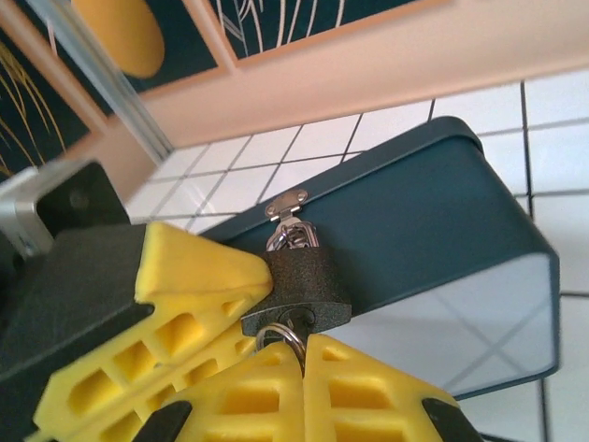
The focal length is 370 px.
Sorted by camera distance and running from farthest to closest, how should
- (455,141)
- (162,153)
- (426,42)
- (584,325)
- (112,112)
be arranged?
1. (162,153)
2. (112,112)
3. (426,42)
4. (584,325)
5. (455,141)

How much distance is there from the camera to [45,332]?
0.256ft

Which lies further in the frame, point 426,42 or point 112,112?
point 112,112

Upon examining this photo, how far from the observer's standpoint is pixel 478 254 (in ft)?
0.367

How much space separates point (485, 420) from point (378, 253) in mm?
154

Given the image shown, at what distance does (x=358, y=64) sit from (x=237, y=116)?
246 millimetres

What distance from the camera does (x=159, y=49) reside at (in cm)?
63.0

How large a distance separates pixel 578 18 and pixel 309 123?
34.4 cm

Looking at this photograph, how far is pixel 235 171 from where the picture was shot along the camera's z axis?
568 millimetres

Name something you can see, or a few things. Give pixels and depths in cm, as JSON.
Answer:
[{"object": "glossy teal box", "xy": [427, 212], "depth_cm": 13.0}, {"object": "key", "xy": [284, 335], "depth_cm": 9.6}]

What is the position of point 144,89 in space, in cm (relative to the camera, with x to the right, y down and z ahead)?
(-28.7, -25.2, 70.6)

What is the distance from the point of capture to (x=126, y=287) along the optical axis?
0.085 m

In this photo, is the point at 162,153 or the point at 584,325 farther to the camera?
the point at 162,153

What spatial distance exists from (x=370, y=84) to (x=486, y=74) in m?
0.152

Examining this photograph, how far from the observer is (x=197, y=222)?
1.655 feet

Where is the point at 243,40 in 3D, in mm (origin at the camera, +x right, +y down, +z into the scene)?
(-78, -276, 566)

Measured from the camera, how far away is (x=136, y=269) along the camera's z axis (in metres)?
0.090

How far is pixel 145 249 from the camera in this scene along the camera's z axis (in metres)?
0.097
